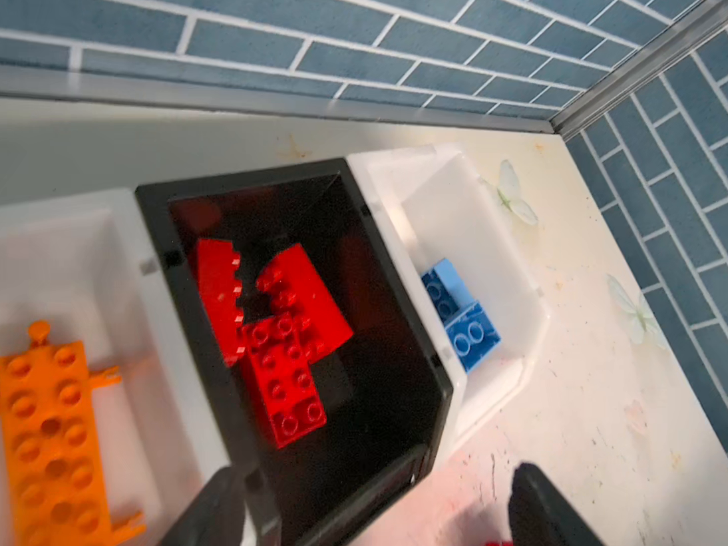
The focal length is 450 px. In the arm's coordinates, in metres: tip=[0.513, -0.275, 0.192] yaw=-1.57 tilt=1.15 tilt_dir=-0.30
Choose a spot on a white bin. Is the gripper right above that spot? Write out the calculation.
White bin: pixel (451, 221)
Spot straight below the gripper: (177, 511)
Offset right in the image ≈ 0.160 m
Offset up in the image ≈ 0.189 m
Image right, in the arm's axes = (cos(yaw), sin(yaw)) = (cos(-1.57), sin(-1.57)) = (0.001, -1.000)
Image up, in the arm's axes = (-sin(yaw), cos(yaw)) = (1.000, 0.001)
Move = offset right * image right + offset up * image up = 0.160 * (0.001, -1.000) + 0.189 * (1.000, 0.001) = (0.189, -0.160) m
Goal = tip + move = (0.513, -0.275) + (0.189, -0.160) = (0.702, -0.435) m
Distance to move = sqrt(0.189^2 + (-0.160)^2) = 0.248 m
Lined up (within 0.02 m)? 0.248 >= 0.02, so no
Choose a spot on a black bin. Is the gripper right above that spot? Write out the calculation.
Black bin: pixel (395, 336)
Spot straight below the gripper: (177, 511)
Offset right in the image ≈ 0.087 m
Offset up in the image ≈ 0.079 m
Image right, in the arm's axes = (cos(yaw), sin(yaw)) = (cos(-1.57), sin(-1.57)) = (0.001, -1.000)
Image up, in the arm's axes = (-sin(yaw), cos(yaw)) = (1.000, 0.001)
Move = offset right * image right + offset up * image up = 0.087 * (0.001, -1.000) + 0.079 * (1.000, 0.001) = (0.079, -0.087) m
Goal = tip + move = (0.513, -0.275) + (0.079, -0.087) = (0.592, -0.362) m
Distance to move = sqrt(0.079^2 + (-0.087)^2) = 0.118 m
Lined up (within 0.02 m)? 0.118 >= 0.02, so no
